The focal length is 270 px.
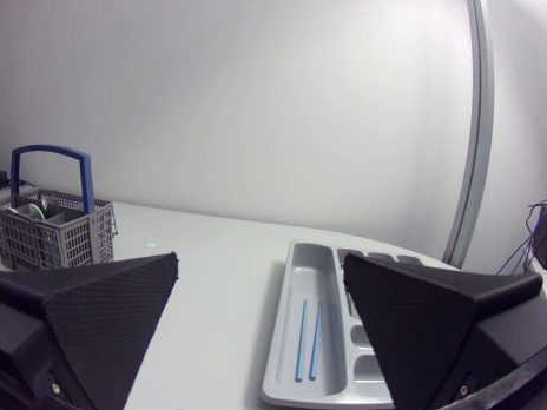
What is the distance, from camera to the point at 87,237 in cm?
31.5

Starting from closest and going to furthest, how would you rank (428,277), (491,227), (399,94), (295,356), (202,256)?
(428,277), (295,356), (202,256), (399,94), (491,227)

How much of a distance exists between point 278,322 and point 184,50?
0.777m

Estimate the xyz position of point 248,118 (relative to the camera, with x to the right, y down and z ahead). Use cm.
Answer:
(-7.3, -25.2, 75.1)

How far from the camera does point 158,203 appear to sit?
0.807m

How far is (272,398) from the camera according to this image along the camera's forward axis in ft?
0.658

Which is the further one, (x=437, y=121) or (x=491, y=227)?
(x=491, y=227)

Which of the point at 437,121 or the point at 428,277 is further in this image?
the point at 437,121

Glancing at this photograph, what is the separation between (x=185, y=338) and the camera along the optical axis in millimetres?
298

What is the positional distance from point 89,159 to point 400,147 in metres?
0.828

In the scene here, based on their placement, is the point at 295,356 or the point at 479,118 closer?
the point at 295,356

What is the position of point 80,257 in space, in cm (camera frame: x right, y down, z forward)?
(-28.0, 8.1, 31.4)

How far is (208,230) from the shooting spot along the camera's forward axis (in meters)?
0.682

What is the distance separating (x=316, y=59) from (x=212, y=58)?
0.311 metres

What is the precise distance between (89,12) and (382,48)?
41.71 inches

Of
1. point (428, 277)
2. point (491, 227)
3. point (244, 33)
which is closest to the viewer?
point (428, 277)

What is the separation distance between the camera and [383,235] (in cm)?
85.4

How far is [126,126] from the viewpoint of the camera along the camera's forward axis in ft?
2.434

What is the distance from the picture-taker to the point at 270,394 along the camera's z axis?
0.204 meters

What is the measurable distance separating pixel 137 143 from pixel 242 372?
743 mm

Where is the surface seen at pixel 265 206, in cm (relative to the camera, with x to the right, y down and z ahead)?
(-2.3, 0.5, 81.8)

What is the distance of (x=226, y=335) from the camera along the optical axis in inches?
12.60

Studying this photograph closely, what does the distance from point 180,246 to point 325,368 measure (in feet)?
1.322
